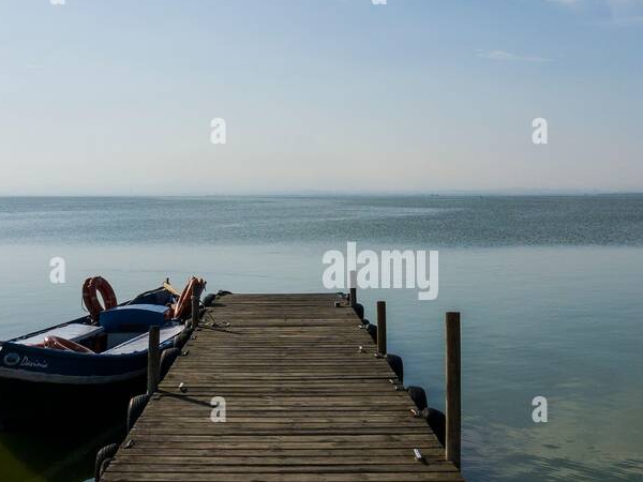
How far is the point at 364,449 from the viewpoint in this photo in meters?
9.76

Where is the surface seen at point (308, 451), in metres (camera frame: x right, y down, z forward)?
(-0.17, 2.66, 9.73)

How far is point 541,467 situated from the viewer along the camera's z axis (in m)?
12.5

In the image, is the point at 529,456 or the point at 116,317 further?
the point at 116,317

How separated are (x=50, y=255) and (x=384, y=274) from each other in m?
26.0

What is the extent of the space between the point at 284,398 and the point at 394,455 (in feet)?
10.9

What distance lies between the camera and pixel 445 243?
63.3 meters

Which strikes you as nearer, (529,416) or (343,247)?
(529,416)

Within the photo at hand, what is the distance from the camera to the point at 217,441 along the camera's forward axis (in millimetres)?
10235

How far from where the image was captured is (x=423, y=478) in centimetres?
864

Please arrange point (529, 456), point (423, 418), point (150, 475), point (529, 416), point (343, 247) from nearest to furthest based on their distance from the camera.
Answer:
point (150, 475)
point (423, 418)
point (529, 456)
point (529, 416)
point (343, 247)

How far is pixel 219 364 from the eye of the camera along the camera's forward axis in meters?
15.3

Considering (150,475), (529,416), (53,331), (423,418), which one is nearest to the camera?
(150,475)

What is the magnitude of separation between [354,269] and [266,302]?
82.3 ft

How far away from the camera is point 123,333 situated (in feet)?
68.3

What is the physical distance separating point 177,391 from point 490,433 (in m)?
5.98

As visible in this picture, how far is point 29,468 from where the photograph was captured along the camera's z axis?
46.4ft

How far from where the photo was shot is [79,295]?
3639cm

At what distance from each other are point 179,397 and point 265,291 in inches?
1051

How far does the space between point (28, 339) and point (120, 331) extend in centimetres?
316

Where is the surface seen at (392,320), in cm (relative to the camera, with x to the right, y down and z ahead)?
(272, 305, 2950)

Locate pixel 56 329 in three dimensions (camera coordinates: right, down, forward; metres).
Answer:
(-6.53, 2.24, 19.91)

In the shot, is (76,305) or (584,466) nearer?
(584,466)
